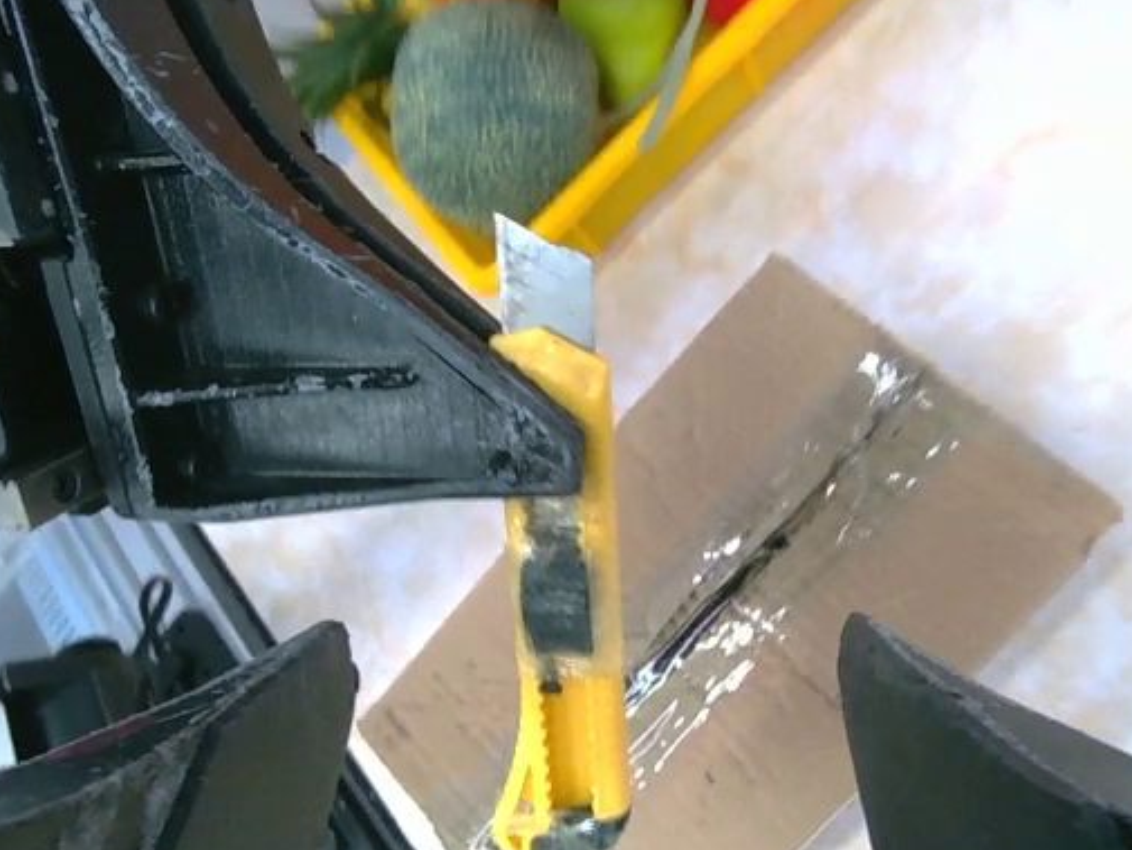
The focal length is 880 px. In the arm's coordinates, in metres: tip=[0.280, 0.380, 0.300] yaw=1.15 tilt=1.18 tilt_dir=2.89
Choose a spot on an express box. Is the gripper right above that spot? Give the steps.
Express box: at (801, 559)
Spot straight below the gripper: (800, 708)
Error right in the image ≈ 0.003 m
Error up in the image ≈ 0.054 m
Image right, in the arm's axes = (cos(yaw), sin(yaw)) = (cos(1.15), sin(1.15)) = (0.408, 0.913)
Image up, in the arm's axes = (-sin(yaw), cos(yaw)) = (-0.913, 0.408)
Move = error right * image right + error up * image up = 0.003 * (0.408, 0.913) + 0.054 * (-0.913, 0.408) = (-0.048, 0.025) m
Target = tip + move = (0.280, 0.380) + (-0.048, 0.025) = (0.232, 0.405) m
Distance to move = sqrt((-0.048)^2 + 0.025^2) = 0.054 m
Lined up (within 0.02 m)? 0.054 >= 0.02, so no
